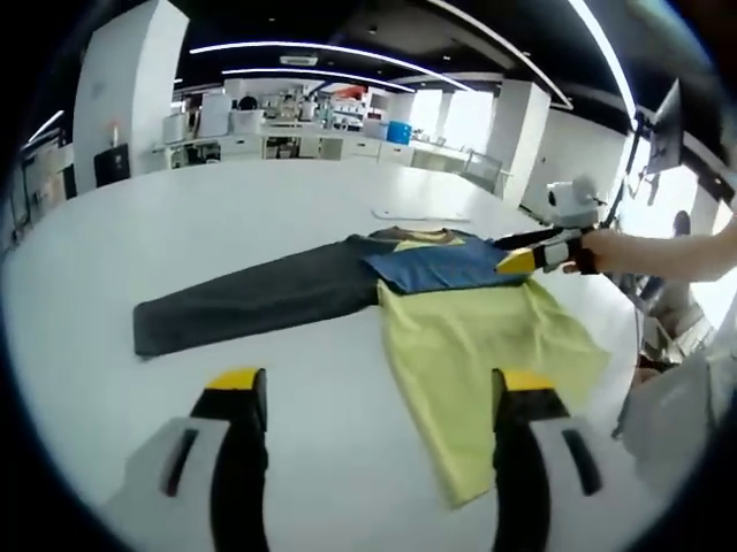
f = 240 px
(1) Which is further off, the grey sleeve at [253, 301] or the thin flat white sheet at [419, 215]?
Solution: the thin flat white sheet
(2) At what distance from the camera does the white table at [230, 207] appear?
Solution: Somewhere near 17.9 in.
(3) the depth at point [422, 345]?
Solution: 9.9 in, roughly.
